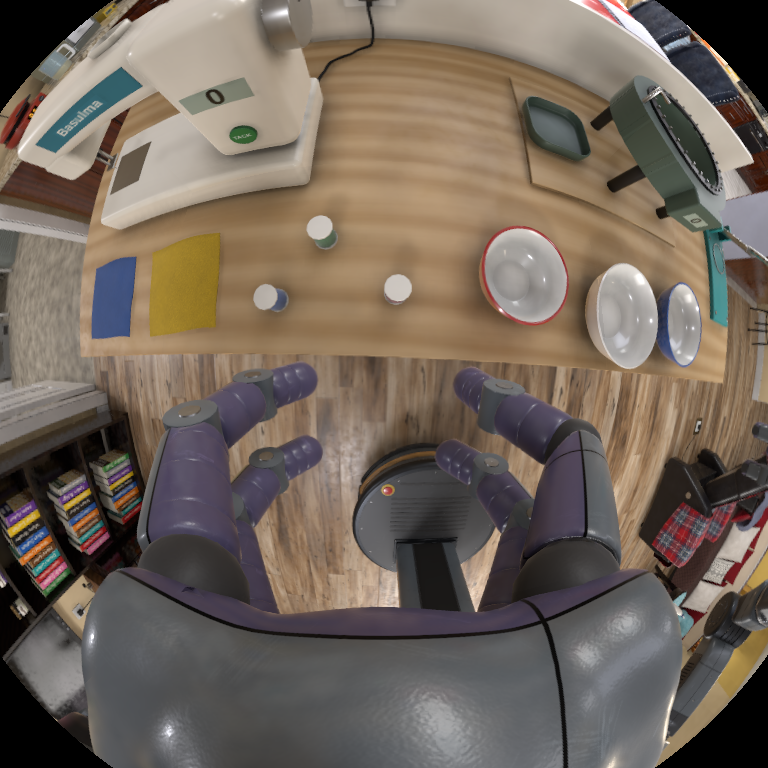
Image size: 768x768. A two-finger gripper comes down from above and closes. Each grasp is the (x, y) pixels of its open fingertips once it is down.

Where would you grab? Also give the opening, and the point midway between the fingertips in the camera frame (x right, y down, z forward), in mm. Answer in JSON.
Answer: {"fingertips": [[269, 319], [280, 280]], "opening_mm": 50, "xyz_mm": [-134, -104, 321]}

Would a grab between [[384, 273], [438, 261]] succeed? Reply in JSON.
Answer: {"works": false, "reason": "slips"}

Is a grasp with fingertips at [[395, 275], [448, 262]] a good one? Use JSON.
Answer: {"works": false, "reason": "finger_hits_object"}

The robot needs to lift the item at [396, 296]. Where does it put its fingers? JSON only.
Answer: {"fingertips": [[376, 283], [416, 299]]}

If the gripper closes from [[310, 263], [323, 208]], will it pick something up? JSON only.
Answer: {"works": true}

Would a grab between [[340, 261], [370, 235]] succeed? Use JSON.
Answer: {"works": false, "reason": "misses"}

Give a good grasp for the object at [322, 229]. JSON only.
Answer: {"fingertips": [[306, 246], [342, 225]]}

